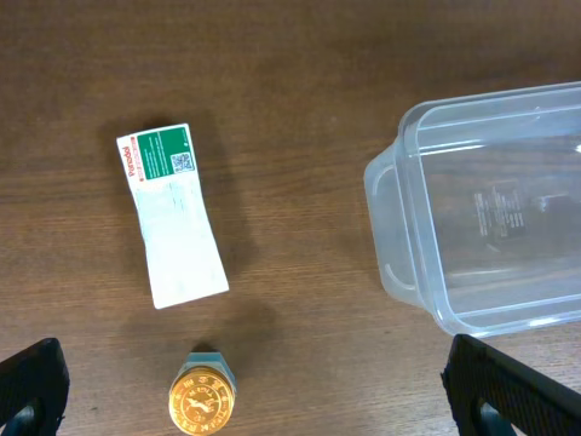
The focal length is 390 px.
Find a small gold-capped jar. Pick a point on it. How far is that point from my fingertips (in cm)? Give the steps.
Where the fingertips would meet: at (256, 358), depth ≈ 9.5 cm
Small gold-capped jar: at (201, 405), depth ≈ 23.3 cm
Forward = object depth - fingertip depth = 23.3 - 9.5 = 13.8 cm
Right of the fingertips ≈ -3.4 cm
Down from the fingertips ≈ 7.7 cm
Distance = sqrt(forward^2 + right^2 + down^2) = sqrt(13.8^2 + (-3.4)^2 + 7.7^2) = 16.2 cm
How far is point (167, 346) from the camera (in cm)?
28.6
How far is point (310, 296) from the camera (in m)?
0.301
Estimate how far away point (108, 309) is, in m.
0.285
